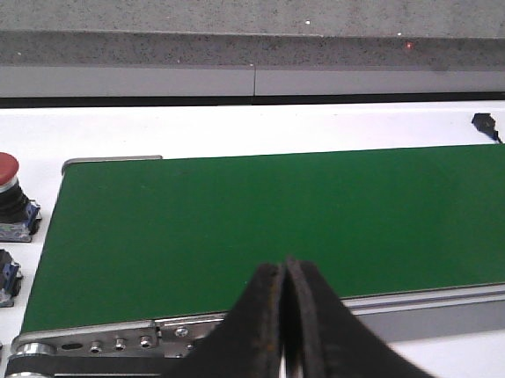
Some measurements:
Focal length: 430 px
From the tips of the fingers, how far forward along the approach axis is the red button at x=7, y=188?
(A) 409 millimeters
(B) 129 millimeters
(C) 230 millimeters
-> C
Left or right: where is the red button at x=7, y=188 relative to the jaws?
(A) left
(B) right
-> A
